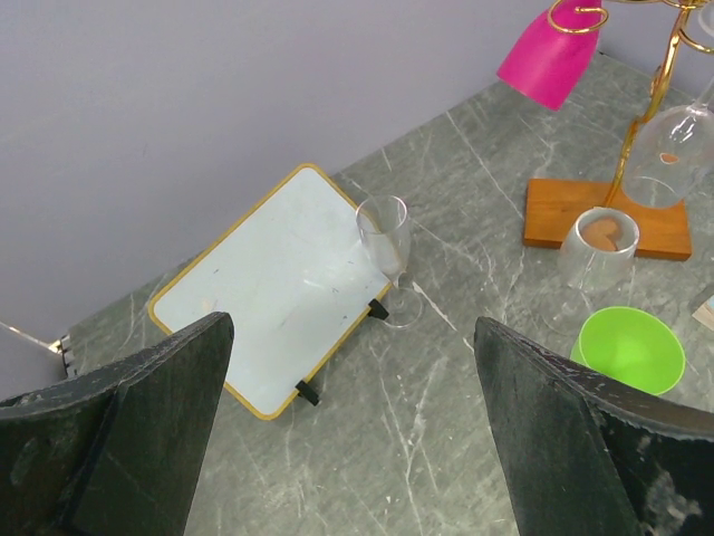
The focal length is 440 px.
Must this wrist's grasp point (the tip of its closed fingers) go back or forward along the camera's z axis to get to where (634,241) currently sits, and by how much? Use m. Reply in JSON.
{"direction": "forward", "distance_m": 0.271}

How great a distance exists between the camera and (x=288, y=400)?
21.75 inches

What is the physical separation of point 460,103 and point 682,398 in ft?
2.003

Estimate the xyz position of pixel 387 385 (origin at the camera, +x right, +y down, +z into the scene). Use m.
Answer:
(0.041, 0.149, 0.569)

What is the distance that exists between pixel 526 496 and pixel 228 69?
604 millimetres

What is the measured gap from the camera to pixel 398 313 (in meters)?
0.623

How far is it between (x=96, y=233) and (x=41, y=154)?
0.455ft

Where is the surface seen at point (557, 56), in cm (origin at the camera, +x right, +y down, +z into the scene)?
(20.3, -21.6, 43.6)

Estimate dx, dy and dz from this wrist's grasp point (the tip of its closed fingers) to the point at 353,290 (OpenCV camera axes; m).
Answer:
(-0.005, 0.009, 0.456)

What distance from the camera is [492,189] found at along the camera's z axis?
28.17 inches

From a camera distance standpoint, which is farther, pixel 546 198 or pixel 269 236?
pixel 546 198

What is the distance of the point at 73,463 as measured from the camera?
0.068 m

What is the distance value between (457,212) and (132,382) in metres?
0.658

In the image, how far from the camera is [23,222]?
565 millimetres

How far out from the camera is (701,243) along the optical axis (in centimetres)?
59.8

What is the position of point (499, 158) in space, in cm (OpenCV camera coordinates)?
(24.7, -19.4, 74.9)

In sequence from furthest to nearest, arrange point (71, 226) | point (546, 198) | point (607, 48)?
1. point (607, 48)
2. point (546, 198)
3. point (71, 226)

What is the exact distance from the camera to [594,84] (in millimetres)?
808

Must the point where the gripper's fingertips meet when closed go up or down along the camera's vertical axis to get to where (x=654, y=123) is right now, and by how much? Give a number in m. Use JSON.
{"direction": "up", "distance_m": 0.156}

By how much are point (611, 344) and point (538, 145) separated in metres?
0.428

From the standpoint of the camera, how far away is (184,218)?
695 millimetres

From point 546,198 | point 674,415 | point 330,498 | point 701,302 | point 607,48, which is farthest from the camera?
point 607,48

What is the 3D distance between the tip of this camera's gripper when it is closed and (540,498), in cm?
7.4

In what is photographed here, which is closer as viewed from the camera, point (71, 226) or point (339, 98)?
point (71, 226)

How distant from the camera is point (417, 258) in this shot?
66.8 cm

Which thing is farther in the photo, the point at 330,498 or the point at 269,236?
the point at 269,236

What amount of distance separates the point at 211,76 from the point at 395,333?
16.54 inches
